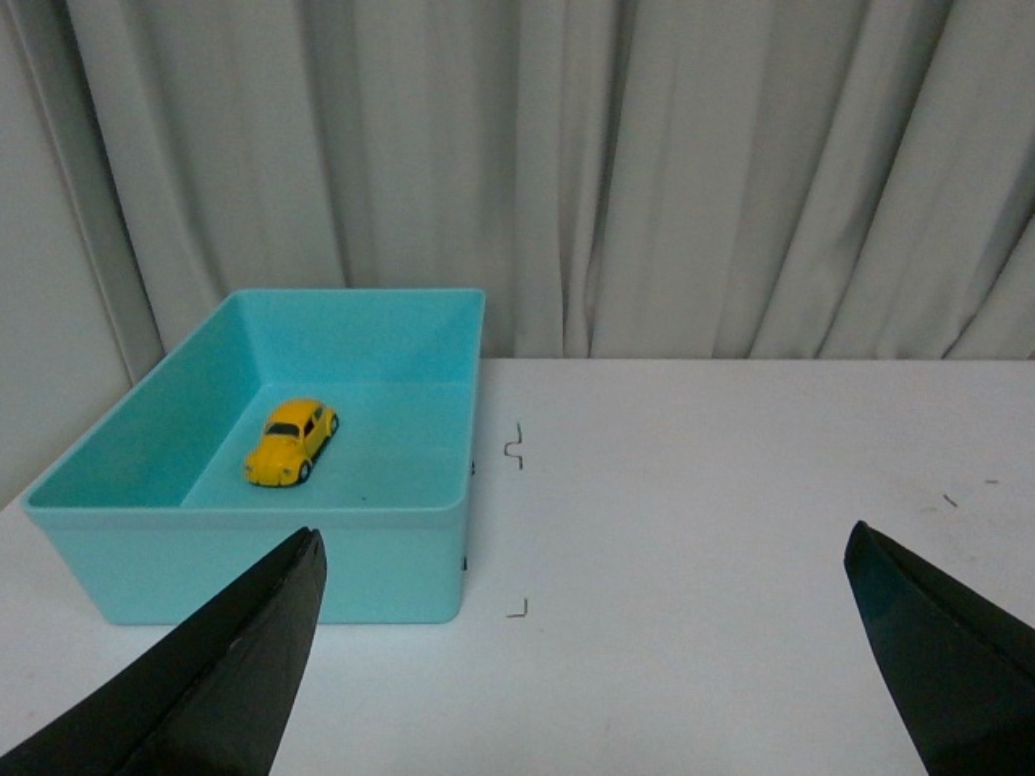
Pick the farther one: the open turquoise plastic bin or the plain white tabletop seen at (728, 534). the open turquoise plastic bin
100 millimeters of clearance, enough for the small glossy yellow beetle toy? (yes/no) yes
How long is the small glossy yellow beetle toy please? approx. 80 millimeters
